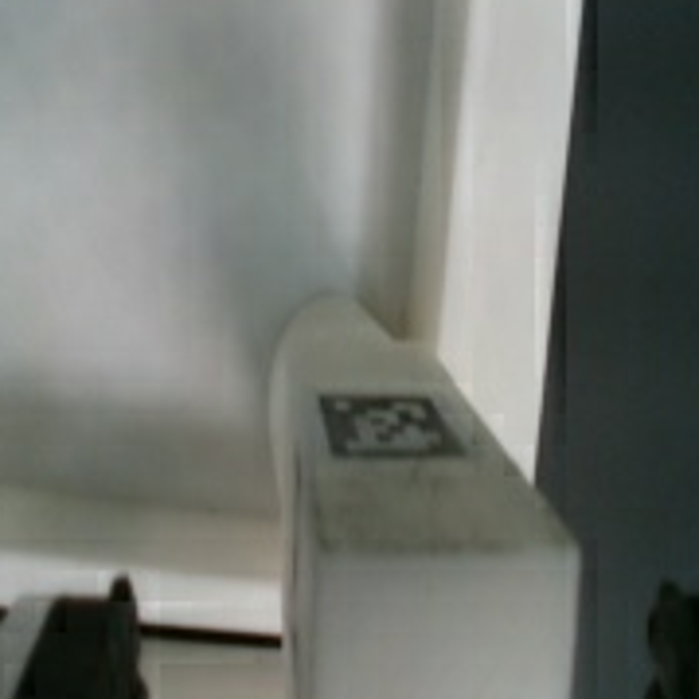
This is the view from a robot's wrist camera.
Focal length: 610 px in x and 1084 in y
What's the distance from my viewpoint to the spot at pixel x=638, y=697? Tell me briefly.
Answer: Maybe 19.3 centimeters.
Could you estimate how far the spot at pixel x=657, y=486 is from the camera? Answer in a sentence.
Answer: It's 18.7 centimeters away.
checking depth order, the spot at pixel x=626, y=462 or the spot at pixel x=68, y=642 nearer the camera? Tell me briefly.
Answer: Going with the spot at pixel x=68, y=642.
Checking: how far is the spot at pixel x=657, y=306 from my camera right now? Answer in a sentence.
Answer: I'd say 18.1 centimeters.
distance from the spot at pixel x=657, y=486 to the spot at pixel x=443, y=236? Tell me briefly.
Answer: Best guess: 9.2 centimeters.
How far away from the viewer does the spot at pixel x=443, y=236 sit? Answer in a sentence.
Answer: It's about 14.3 centimeters away.
How far is the spot at pixel x=5, y=294 from me, looking through this camera? Tell me briefly.
Answer: 14.4 centimeters, roughly.
